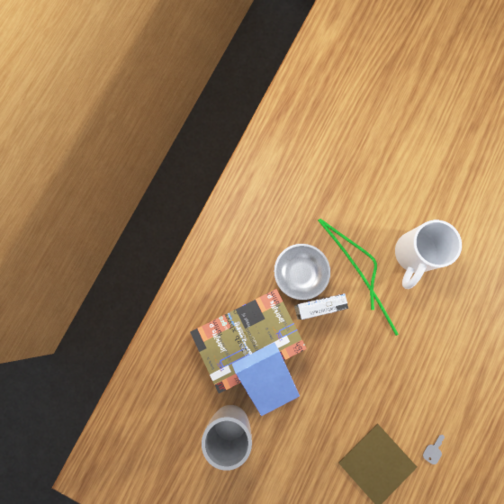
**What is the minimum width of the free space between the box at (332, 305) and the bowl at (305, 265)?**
0.4 cm

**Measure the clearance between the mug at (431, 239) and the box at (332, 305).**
9.0 cm

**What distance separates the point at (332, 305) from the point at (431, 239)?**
20.5 cm

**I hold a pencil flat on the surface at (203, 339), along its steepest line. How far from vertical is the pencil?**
90 degrees

